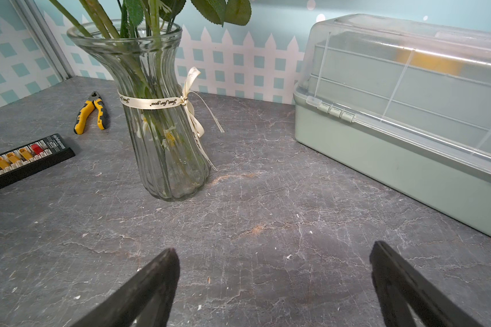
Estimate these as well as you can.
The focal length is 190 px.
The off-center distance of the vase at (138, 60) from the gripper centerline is 136mm to the left.
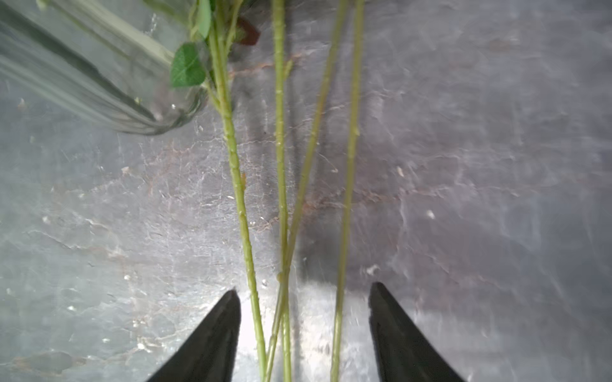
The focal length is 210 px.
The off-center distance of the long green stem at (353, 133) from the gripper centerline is 34mm to the right.
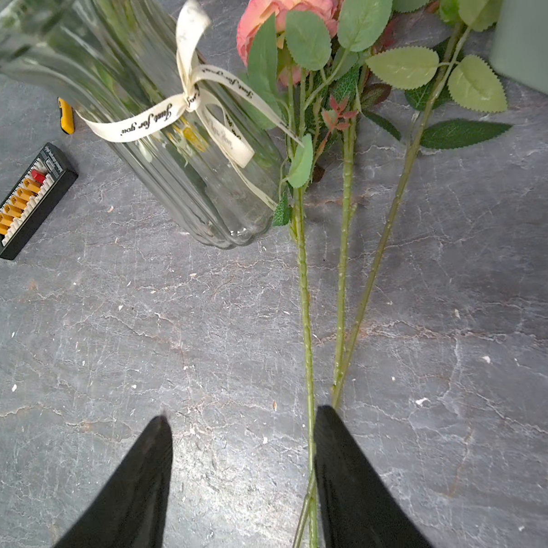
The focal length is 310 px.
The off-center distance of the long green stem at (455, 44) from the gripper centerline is 168mm to the right.
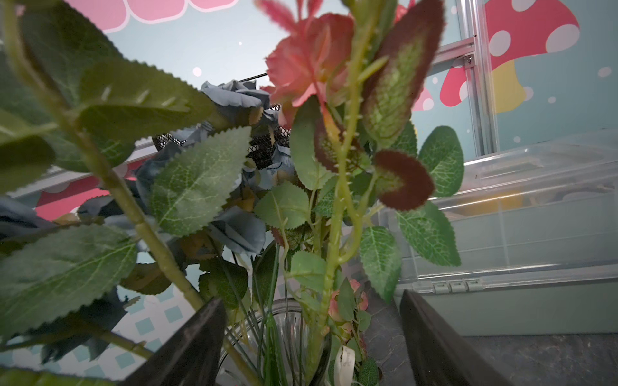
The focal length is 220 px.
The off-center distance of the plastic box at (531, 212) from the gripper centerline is 268mm to the right.
